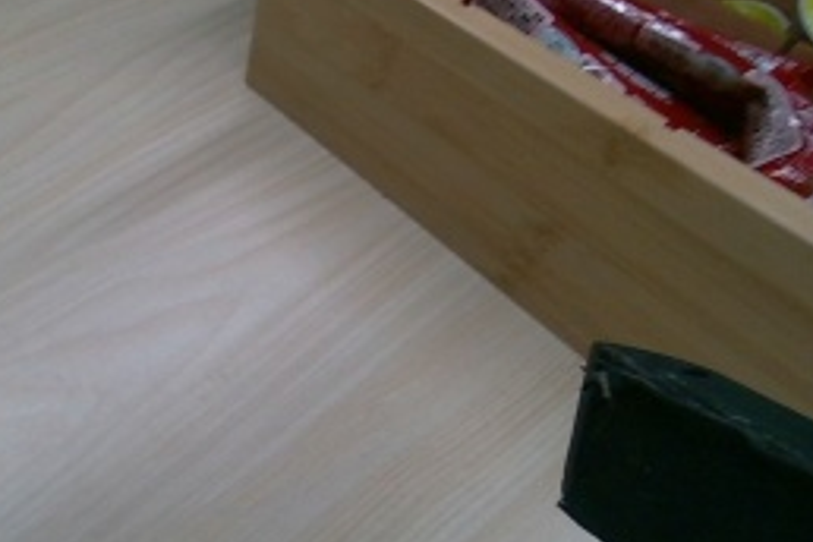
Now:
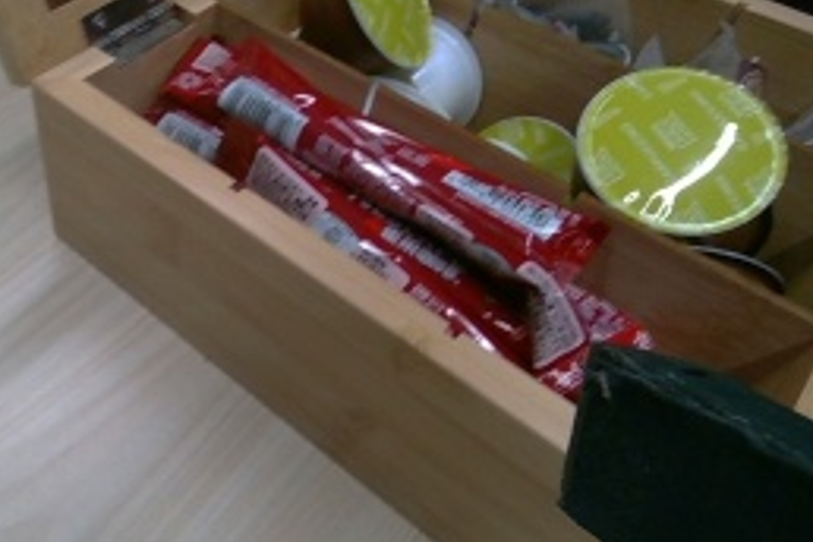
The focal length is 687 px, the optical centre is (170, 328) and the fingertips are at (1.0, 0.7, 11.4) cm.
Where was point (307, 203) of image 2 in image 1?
[533, 18]
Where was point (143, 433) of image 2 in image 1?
[320, 247]
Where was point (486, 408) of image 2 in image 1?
[705, 190]
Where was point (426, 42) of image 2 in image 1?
out of view
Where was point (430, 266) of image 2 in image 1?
[643, 86]
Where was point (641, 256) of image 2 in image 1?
out of view
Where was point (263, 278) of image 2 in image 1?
[477, 88]
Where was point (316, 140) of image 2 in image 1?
out of view
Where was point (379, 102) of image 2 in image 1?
out of view
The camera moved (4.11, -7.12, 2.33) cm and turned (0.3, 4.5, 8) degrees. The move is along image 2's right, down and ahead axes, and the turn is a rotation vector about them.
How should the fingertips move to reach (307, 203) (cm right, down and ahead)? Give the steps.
Match in image 1: (533, 18)
Lens distortion: small
Without the rotation = (533, 18) rotated by (-0.3, -4.5, -8) degrees = (422, -9)
Disparity in y = -9 - 203 = -212 px
Pixels from centre = -9 - 328 = -337 px
Depth = (focal length · move down - pixels from centre · move ahead) / disparity = (687 · (-7.12) - (-337) · 2.33) / (-212) = (-4891.44 - (-785.21)) / (-212) = -4106.23 / (-212) = 19.4 cm
Right of the camera = (x - centre x) · depth / focal length = (307 - 170) · 19.4 / 687 = 3.9 cm
Down from the camera = (y - centre y) · depth / focal length = (203 - 328) · 19.4 / 687 = -3.5 cm
From the fingertips = (right, down, depth) - fingertips = (3.9, -3.5, 19.4) - (1.0, 0.7, 11.4) = (2.9, -4.2, 8.0) cm
Between the fingers? no
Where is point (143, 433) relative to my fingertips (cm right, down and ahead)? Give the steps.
Match in image 1: (320, 247)
Lens distortion: small
Without the rotation = (320, 247) rotated by (-0.3, -4.5, -8) degrees = (252, 236)
Disparity in y = 236 - 433 = -197 px
Pixels from centre = 236 - 328 = -92 px
Depth = (focal length · move down - pixels from centre · move ahead) / disparity = (687 · (-7.12) - (-92) · 2.33) / (-197) = (-4891.44 - (-214.36)) / (-197) = -4677.08 / (-197) = 23.7 cm
Right of the camera = (x - centre x) · depth / focal length = (143 - 170) · 23.7 / 687 = -0.9 cm
Down from the camera = (y - centre y) · depth / focal length = (433 - 328) · 23.7 / 687 = 3.6 cm
From the fingertips = (right, down, depth) - fingertips = (-0.9, 3.6, 23.7) - (1.0, 0.7, 11.4) = (-1.9, 2.9, 12.3) cm
Between the fingers? no
